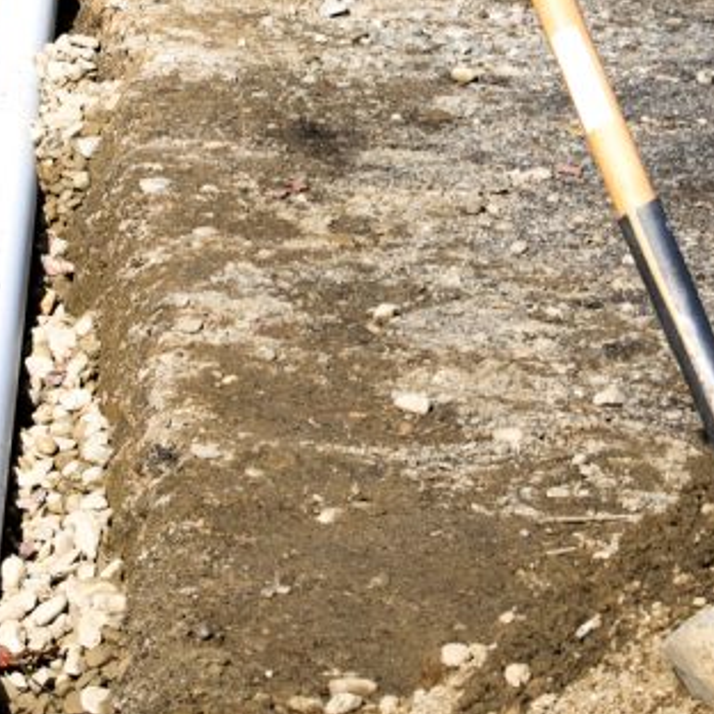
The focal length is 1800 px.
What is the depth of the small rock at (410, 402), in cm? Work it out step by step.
Edges: (392, 400), (431, 406)
Physical span: about 10.9 cm
Span in pixels = sqrt((431 - 392)^2 + (406 - 400)^2) = 39 px
Distance = focal length * physical span / span in pixels = 1800 * 10.9 / 39 = 503.1 cm
